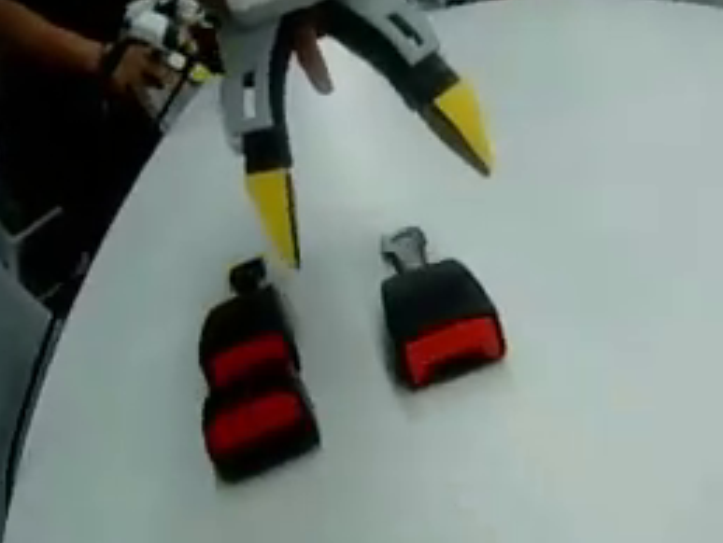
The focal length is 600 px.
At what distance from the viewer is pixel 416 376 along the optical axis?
10.44 inches

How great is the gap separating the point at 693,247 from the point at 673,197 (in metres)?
0.069

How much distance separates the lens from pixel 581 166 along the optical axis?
0.435m

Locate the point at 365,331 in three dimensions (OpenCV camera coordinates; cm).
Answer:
(0.2, 3.3, 32.8)

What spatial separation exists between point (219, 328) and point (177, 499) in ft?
0.294

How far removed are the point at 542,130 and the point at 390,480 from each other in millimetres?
389

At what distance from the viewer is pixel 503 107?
23.47 inches

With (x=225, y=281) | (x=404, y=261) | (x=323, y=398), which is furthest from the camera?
(x=225, y=281)

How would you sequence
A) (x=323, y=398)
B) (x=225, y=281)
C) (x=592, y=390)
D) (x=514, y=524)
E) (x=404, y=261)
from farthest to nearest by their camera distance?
(x=225, y=281)
(x=404, y=261)
(x=323, y=398)
(x=592, y=390)
(x=514, y=524)

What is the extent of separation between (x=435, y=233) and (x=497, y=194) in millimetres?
64

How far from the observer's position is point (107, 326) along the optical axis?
17.31 inches

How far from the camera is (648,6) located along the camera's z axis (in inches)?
40.35

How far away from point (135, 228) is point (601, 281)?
1.642 ft

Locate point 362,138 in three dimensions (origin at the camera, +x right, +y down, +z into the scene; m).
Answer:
(-0.004, -0.144, 0.645)

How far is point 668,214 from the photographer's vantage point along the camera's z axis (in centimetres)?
34.9

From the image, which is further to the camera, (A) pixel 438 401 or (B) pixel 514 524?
(A) pixel 438 401

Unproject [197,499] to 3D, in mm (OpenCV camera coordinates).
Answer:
(-82, 99, 254)

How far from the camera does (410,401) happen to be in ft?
0.878

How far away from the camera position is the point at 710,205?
1.125ft

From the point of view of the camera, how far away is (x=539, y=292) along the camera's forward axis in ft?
1.031

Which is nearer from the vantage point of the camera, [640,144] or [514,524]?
[514,524]

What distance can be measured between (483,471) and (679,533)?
8.0 cm
